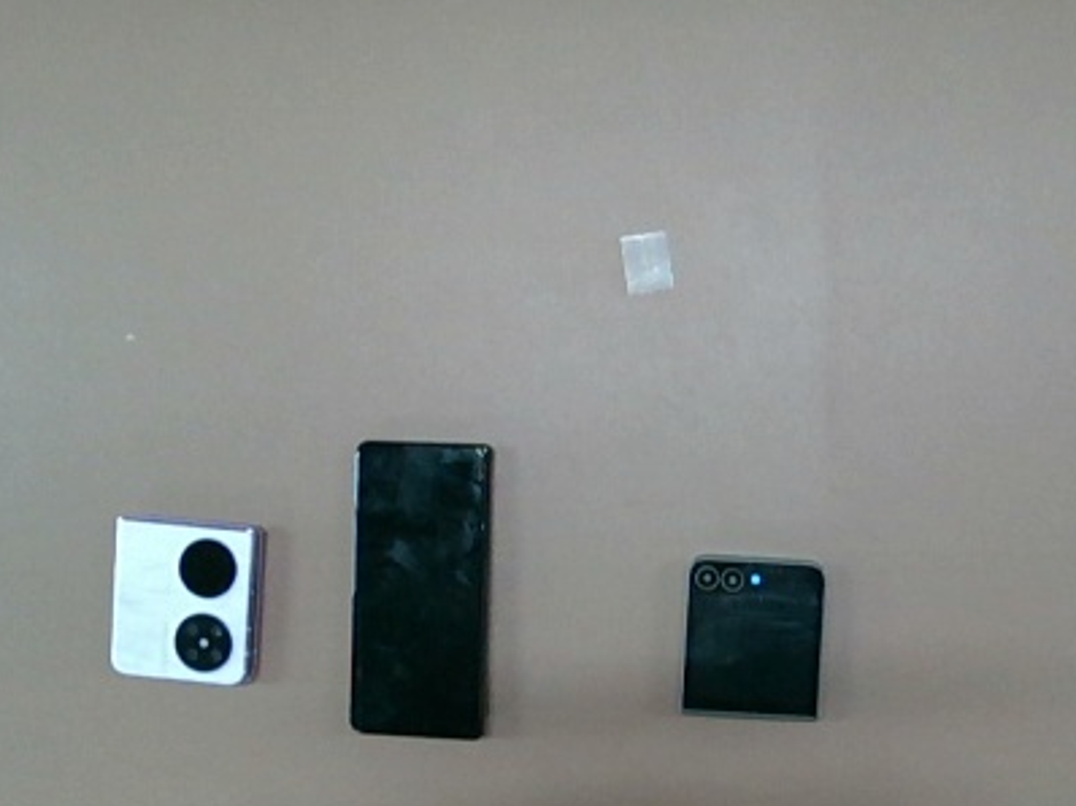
Side to side, the width of the phone at pixel (x=425, y=493) is about 2.8 inches.
From one end to the other, the phone at pixel (x=425, y=493) is roughly 6.0 inches.
